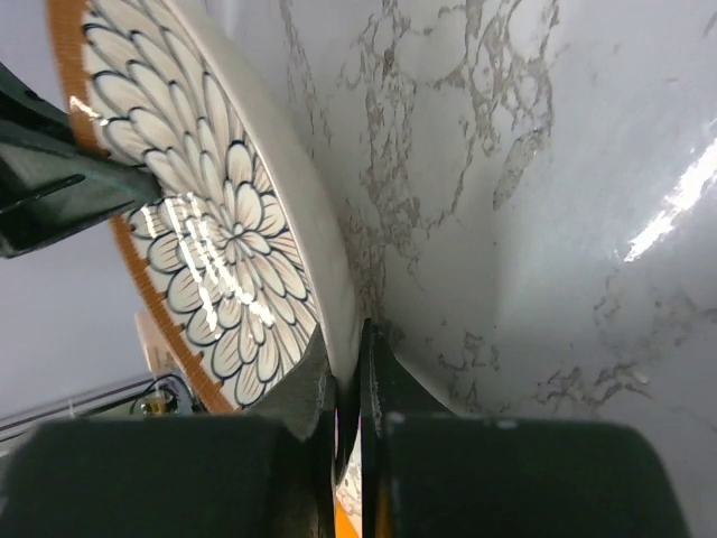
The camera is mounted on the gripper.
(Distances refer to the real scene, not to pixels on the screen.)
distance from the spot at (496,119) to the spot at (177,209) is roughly 7.1 in
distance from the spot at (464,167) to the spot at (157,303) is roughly 8.0 in
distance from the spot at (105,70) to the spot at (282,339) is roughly 5.4 in
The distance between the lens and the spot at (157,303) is 9.6 in.
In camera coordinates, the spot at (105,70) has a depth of 7.2 in.
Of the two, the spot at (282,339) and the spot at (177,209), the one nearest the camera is the spot at (282,339).
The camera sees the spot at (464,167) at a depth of 3.9 in.
